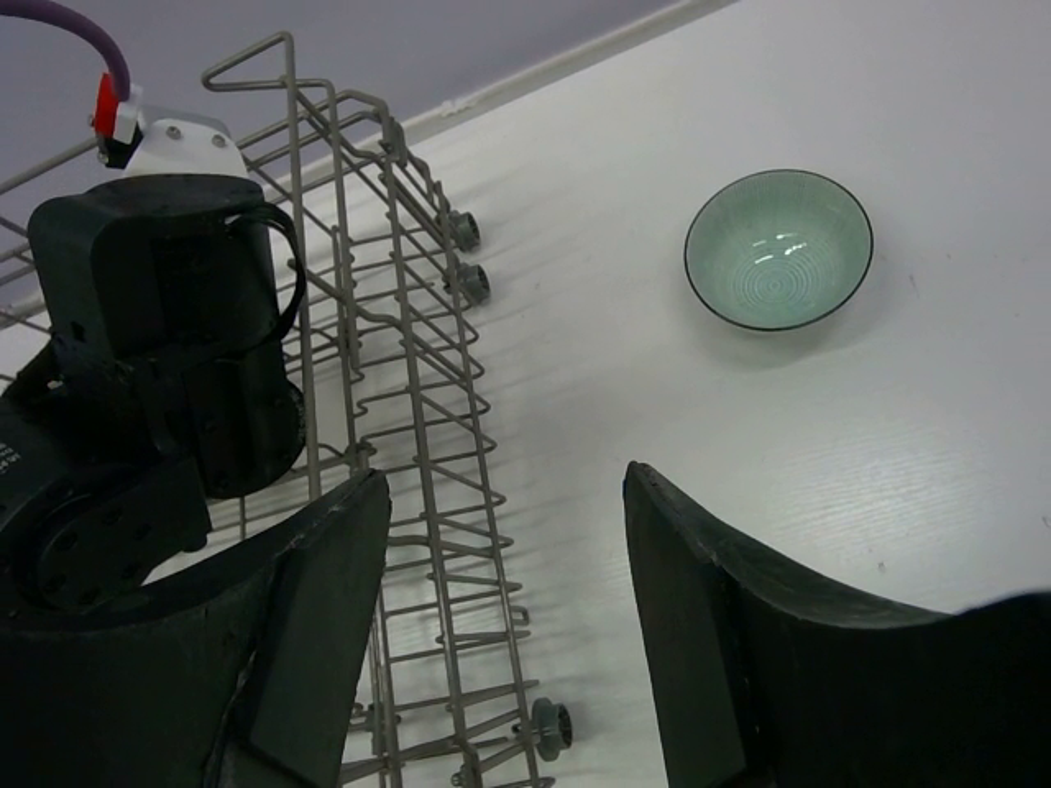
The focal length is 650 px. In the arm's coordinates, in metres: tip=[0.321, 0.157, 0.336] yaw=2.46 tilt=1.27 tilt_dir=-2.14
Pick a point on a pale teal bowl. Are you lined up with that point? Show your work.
Pale teal bowl: at (777, 250)
Spot straight below the gripper: (692, 591)
Gap right in the picture ~ 0.083 m
Gap up in the picture ~ 0.218 m
Picture right, in the arm's axes = (cos(yaw), sin(yaw)) = (cos(2.46), sin(2.46)) = (-0.777, 0.630)
Picture up, in the arm's axes = (-sin(yaw), cos(yaw)) = (-0.630, -0.777)
Move = gap right * picture right + gap up * picture up = 0.083 * (-0.777, 0.630) + 0.218 * (-0.630, -0.777) = (-0.202, -0.117) m
Goal = tip + move = (0.321, 0.157) + (-0.202, -0.117) = (0.119, 0.040) m
Length of the move = sqrt((-0.202)**2 + (-0.117)**2) = 0.233 m
Lined up (within 0.02 m)? 0.233 >= 0.02, so no
